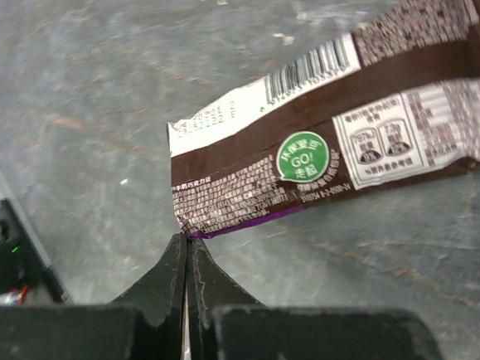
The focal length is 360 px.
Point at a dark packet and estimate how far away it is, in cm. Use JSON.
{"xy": [405, 105], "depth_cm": 10.3}
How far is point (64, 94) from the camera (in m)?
0.324
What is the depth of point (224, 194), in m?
0.134
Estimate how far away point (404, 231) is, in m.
0.127
